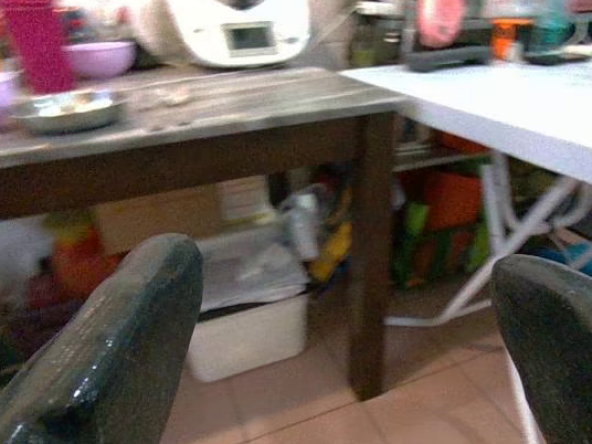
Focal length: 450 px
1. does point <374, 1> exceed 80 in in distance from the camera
no
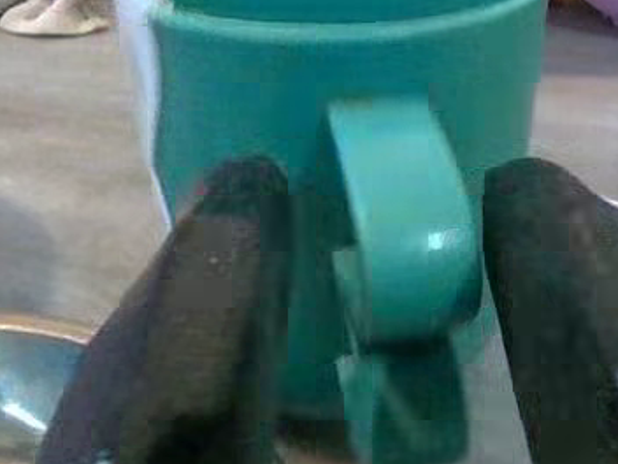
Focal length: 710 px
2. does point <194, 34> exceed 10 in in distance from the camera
no
